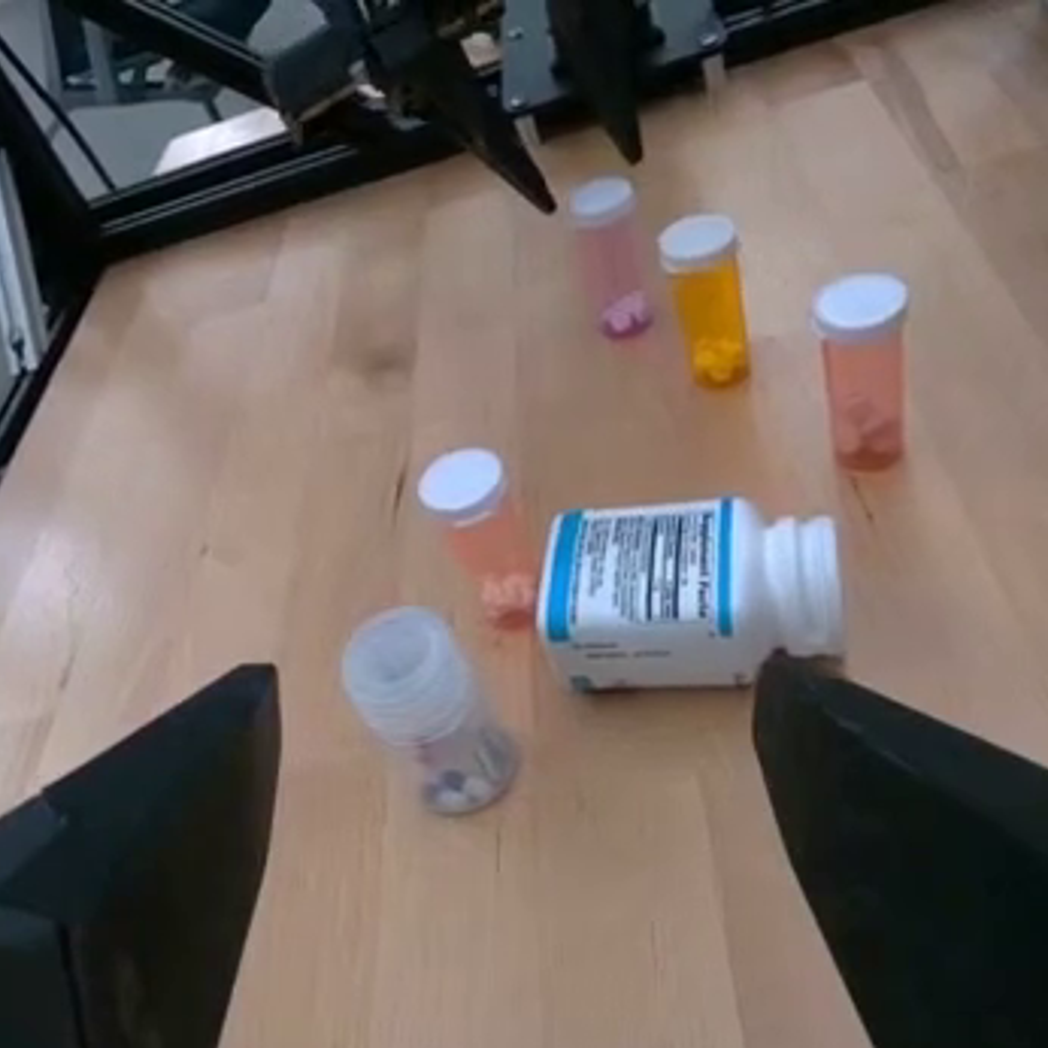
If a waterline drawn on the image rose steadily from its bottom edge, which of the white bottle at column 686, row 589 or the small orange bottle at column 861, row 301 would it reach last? the small orange bottle
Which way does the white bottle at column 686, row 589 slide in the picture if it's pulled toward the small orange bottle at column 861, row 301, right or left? right
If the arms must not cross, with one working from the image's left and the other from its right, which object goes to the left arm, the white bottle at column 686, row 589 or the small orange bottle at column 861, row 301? the white bottle
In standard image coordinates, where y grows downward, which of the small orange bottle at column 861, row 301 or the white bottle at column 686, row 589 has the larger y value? the white bottle
